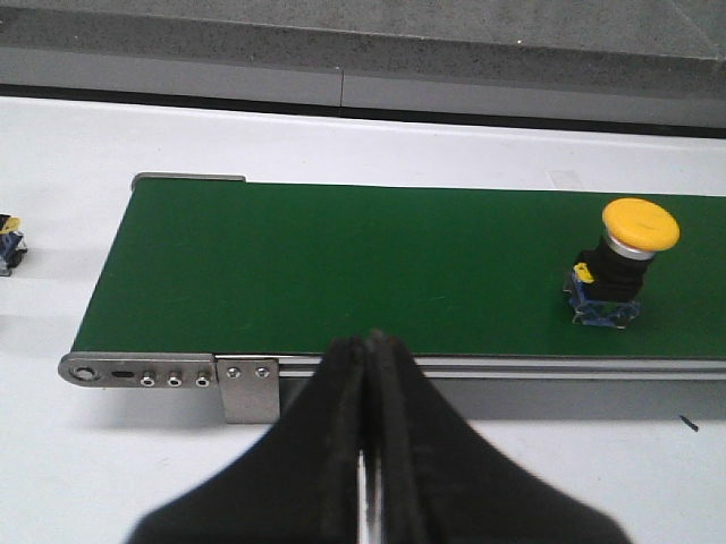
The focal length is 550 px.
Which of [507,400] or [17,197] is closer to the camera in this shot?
[507,400]

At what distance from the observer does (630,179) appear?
0.557m

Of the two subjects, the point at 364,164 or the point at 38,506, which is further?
the point at 364,164

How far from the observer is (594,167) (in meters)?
0.568

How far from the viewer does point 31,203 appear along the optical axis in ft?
1.536

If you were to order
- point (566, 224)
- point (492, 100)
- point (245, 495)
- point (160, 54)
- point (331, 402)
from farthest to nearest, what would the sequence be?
point (492, 100) → point (160, 54) → point (566, 224) → point (331, 402) → point (245, 495)

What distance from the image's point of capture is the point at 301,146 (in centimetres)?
55.7

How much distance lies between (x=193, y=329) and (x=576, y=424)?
0.250 m

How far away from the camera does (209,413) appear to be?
350 millimetres

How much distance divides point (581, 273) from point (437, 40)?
305mm

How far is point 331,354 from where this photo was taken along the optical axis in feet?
0.344

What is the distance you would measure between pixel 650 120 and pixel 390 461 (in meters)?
0.645

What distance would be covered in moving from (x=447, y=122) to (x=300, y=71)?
16.9 cm

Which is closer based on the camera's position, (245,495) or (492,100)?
(245,495)

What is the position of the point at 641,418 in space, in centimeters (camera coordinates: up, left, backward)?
(-11.4, -18.4, -37.1)

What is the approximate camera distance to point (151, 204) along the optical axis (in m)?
0.383

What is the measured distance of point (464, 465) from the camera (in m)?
0.071

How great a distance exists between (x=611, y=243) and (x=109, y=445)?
1.024 ft

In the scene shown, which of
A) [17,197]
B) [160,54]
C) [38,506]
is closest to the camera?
[38,506]

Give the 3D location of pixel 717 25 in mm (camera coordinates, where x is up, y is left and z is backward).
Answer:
(241, -385, -609)

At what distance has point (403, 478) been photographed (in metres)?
0.071

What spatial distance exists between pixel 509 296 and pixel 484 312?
22 mm

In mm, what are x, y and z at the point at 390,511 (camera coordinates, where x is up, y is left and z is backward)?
(-34, -3, -72)
